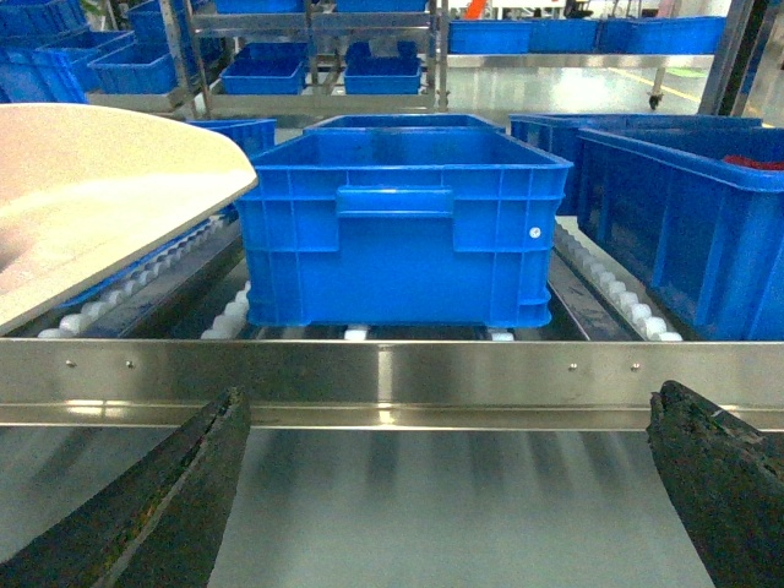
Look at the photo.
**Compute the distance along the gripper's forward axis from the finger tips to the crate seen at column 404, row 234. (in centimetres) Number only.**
36.4

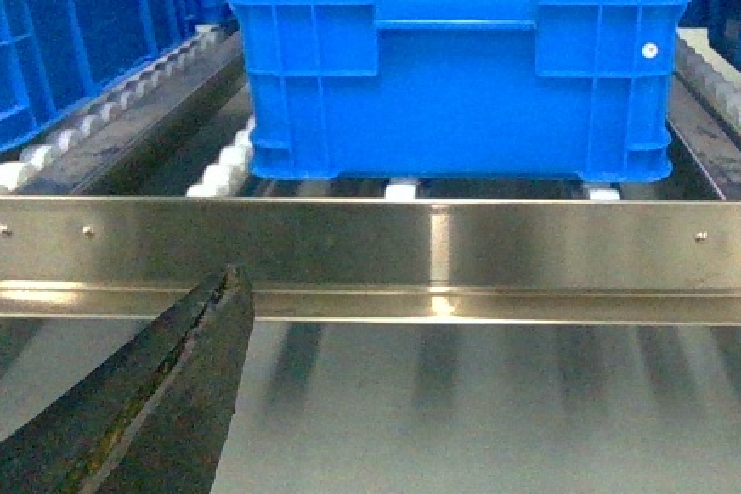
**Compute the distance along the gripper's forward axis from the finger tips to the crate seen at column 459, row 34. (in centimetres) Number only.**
36.2

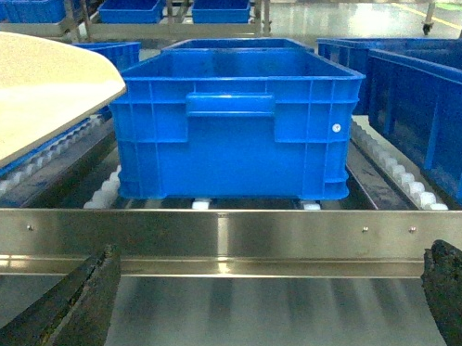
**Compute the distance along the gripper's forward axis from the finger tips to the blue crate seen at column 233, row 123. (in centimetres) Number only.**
36.4

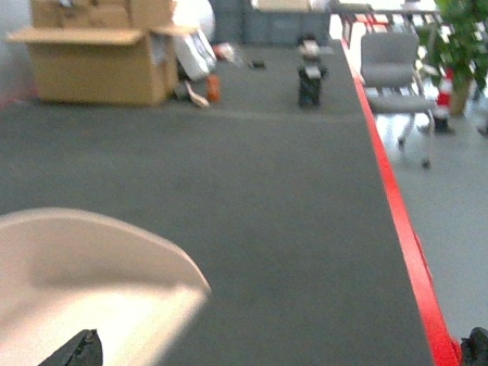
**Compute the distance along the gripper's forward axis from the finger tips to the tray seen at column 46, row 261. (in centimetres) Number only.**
20.9

